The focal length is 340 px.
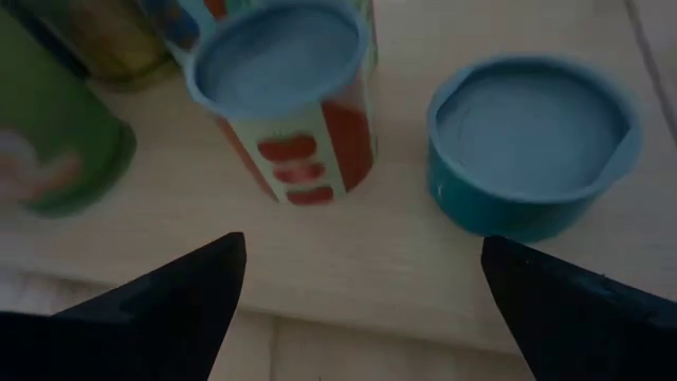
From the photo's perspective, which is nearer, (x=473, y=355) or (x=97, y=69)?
(x=473, y=355)

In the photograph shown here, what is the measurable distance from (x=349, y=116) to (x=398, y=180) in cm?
4.4

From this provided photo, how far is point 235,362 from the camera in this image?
16.0cm

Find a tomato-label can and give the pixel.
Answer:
(286, 95)

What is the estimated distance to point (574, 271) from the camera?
0.258 feet

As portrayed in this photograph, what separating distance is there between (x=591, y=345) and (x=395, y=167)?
9.7 cm

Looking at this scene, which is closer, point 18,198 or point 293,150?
point 293,150

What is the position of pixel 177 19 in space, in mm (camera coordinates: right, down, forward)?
(-79, -84, 165)

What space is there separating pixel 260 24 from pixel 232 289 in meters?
0.10

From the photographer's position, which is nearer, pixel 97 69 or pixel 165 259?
pixel 165 259

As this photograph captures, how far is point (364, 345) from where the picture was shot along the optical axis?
153 millimetres

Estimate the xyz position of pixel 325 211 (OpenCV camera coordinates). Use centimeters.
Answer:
(-0.7, 0.8, 14.7)

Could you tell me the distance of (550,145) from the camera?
0.400 feet

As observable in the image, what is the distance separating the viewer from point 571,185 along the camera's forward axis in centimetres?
11.3

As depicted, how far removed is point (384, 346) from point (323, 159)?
8.8cm

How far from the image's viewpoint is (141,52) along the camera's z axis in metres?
0.19

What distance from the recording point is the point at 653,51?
21.1cm

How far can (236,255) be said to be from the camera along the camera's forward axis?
0.10m

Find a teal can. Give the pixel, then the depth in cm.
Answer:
(529,138), 12.5 cm
